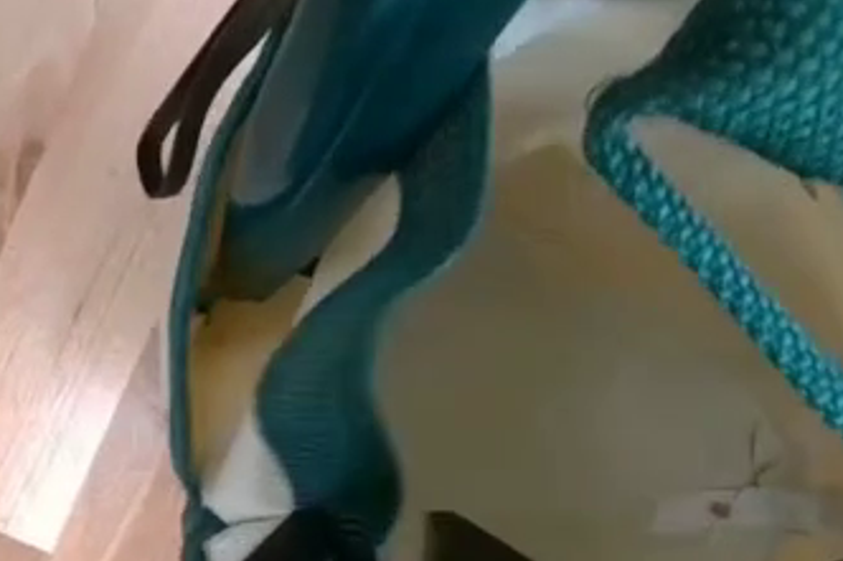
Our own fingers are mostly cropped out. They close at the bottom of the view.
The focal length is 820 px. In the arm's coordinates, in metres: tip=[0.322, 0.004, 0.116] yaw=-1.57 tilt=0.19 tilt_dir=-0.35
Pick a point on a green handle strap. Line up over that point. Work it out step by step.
Green handle strap: pixel (354, 491)
Spot straight below the gripper: (385, 539)
Offset right in the picture ≈ -0.006 m
Offset up in the picture ≈ 0.010 m
Picture right, in the arm's axes = (cos(yaw), sin(yaw)) = (cos(-1.57), sin(-1.57)) = (0.001, -1.000)
Picture up, in the arm's axes = (-sin(yaw), cos(yaw)) = (1.000, 0.001)
Move = offset right × picture right + offset up × picture up = -0.006 × (0.001, -1.000) + 0.010 × (1.000, 0.001) = (0.010, 0.006) m
New position = tip + move = (0.322, 0.004) + (0.010, 0.006) = (0.332, 0.010) m
Length of the move = √(0.010² + 0.006²) = 0.012 m
Lined up already (within 0.02 m)? 0.012 < 0.02, so yes
